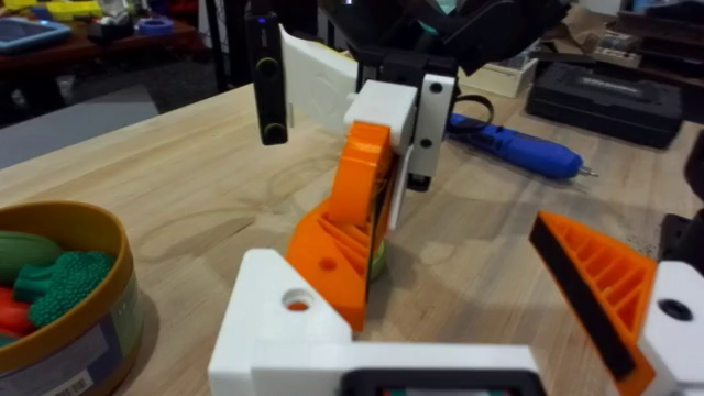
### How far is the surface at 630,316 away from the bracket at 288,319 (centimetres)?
7.9 centimeters

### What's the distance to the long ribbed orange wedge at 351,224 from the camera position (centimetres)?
12.6 centimeters

